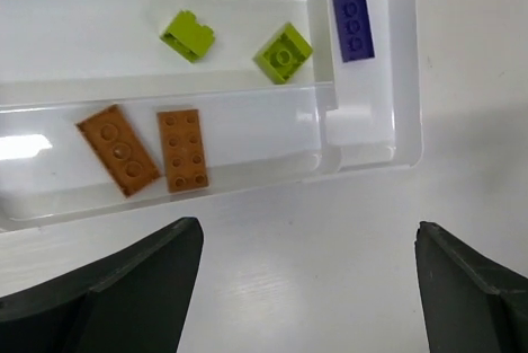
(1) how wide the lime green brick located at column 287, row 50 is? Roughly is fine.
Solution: 5 centimeters
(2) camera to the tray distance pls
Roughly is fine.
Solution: 31 centimeters
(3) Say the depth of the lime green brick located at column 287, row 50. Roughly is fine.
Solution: 38 centimeters
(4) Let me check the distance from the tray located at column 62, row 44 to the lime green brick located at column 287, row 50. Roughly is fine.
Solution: 17 centimeters
